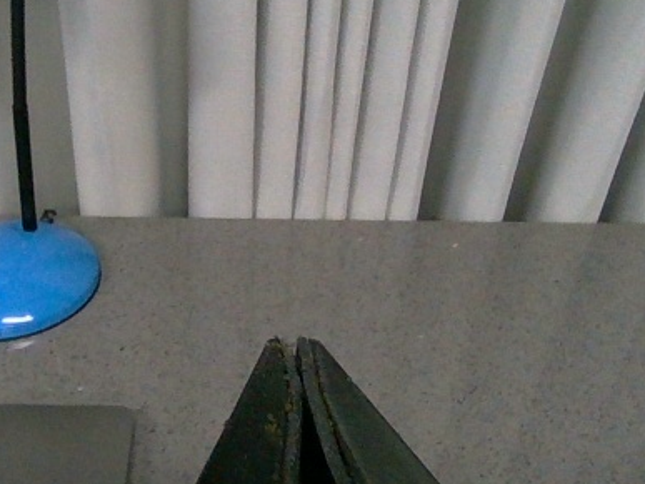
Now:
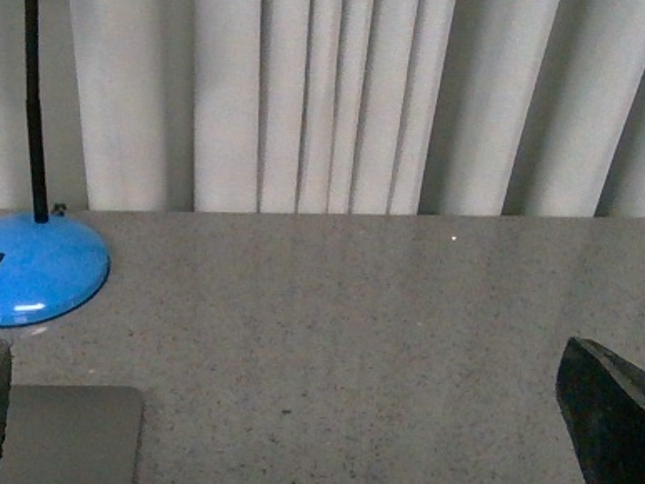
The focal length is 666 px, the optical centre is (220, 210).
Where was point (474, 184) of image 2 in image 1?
[475, 189]
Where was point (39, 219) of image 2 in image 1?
[27, 227]
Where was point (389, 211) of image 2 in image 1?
[388, 216]
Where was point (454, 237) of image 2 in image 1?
[455, 244]
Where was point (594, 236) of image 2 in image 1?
[598, 243]
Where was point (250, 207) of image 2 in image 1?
[246, 213]
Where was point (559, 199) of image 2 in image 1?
[562, 205]
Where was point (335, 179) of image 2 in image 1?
[333, 184]
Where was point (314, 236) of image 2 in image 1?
[311, 243]
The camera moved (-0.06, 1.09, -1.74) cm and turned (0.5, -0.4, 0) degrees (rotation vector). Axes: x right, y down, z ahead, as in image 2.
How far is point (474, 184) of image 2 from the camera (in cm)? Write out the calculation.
Same point in image 1: (475, 189)
Lens distortion: small
Corrected for the turn = (475, 189) rotated by (-0.5, 0.4, 0) degrees = (480, 195)
Disparity in y = 195 - 184 = 11 px
Pixels from centre = 195 - 210 = -15 px
Depth = (focal length · move down - pixels from centre · move ahead) / disparity = (666 · 1.09 - (-15) · (-1.74)) / 11 = (725.94 - 26.1) / 11 = 699.84 / 11 = 63.6 cm
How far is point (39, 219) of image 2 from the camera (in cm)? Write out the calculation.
Same point in image 1: (27, 227)
Lens distortion: small
Corrected for the turn = (27, 227) rotated by (-0.5, 0.4, 0) degrees = (32, 233)
Disparity in y = 233 - 219 = 14 px
Pixels from centre = 233 - 210 = 23 px
Depth = (focal length · move down - pixels from centre · move ahead) / disparity = (666 · 1.09 - 23 · (-1.74)) / 14 = (725.94 - (-40.02)) / 14 = 765.96 / 14 = 54.7 cm
